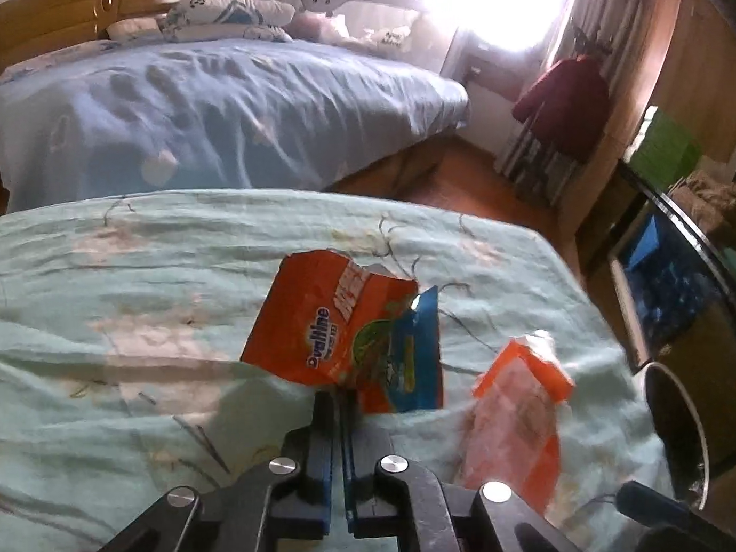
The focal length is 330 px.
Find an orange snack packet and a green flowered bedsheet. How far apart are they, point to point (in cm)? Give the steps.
Orange snack packet: at (325, 319), depth ≈ 10.0 cm
Green flowered bedsheet: at (76, 379), depth ≈ 9.7 cm
Offset in the image plane ≈ 10.0 cm
Depth offset = 10.0 - 9.7 = 0.3 cm
Distance = √(offset in the image plane² + depth offset²) = √(10.0² + 0.3²) = 10.0 cm
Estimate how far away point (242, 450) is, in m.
0.100
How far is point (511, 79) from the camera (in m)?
1.588
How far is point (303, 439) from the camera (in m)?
0.089
